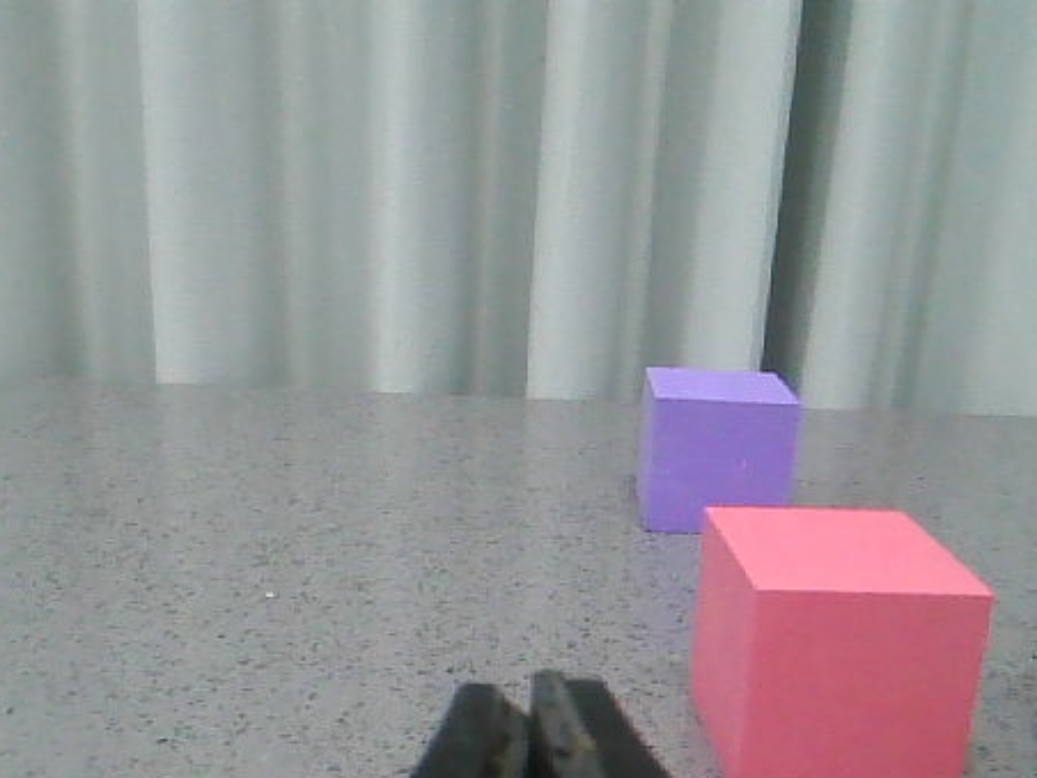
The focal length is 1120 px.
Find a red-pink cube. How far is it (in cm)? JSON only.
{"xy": [840, 625], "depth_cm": 28.2}
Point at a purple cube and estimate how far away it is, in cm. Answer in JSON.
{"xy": [719, 430], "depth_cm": 47.3}
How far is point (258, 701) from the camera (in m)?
0.335
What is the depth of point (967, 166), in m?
0.706
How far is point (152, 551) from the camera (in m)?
0.444
